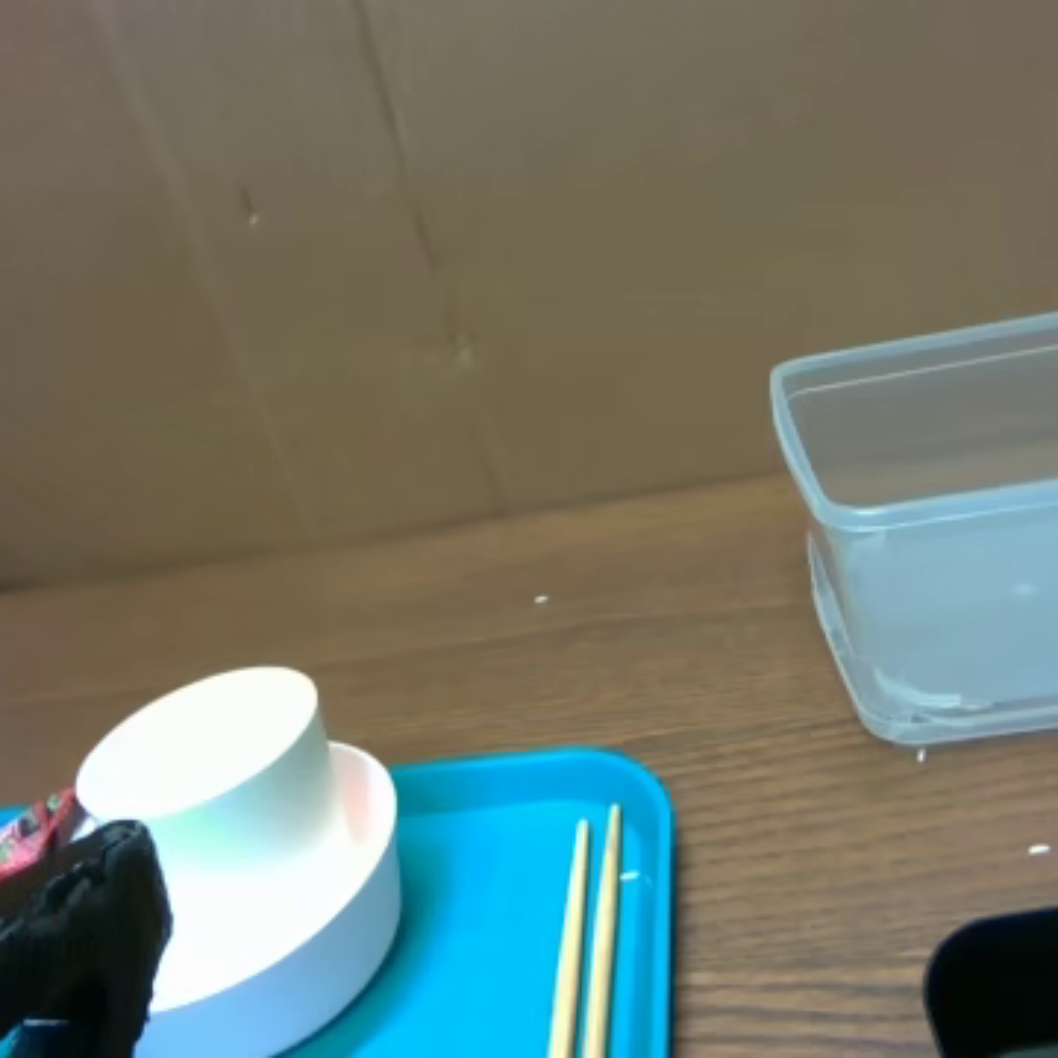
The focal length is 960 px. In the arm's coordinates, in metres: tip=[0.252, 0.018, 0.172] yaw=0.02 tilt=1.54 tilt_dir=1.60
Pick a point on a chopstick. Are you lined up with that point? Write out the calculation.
Chopstick: at (580, 841)
Where the gripper would land, going straight down: below the image
Error right in the image: about -0.051 m
Error up in the image: about 0.196 m
Image right, in the arm's axes = (cos(yaw), sin(yaw)) = (cos(0.02), sin(0.02)) = (1.000, 0.020)
Image up, in the arm's axes = (-sin(yaw), cos(yaw)) = (-0.020, 1.000)
Move = error right * image right + error up * image up = -0.051 * (1.000, 0.020) + 0.196 * (-0.020, 1.000) = (-0.055, 0.195) m
Target = tip + move = (0.252, 0.018) + (-0.055, 0.195) = (0.197, 0.213) m
Length of the move = sqrt((-0.055)^2 + 0.195^2) = 0.203 m
Lined up (within 0.02 m)? 0.203 >= 0.02, so no
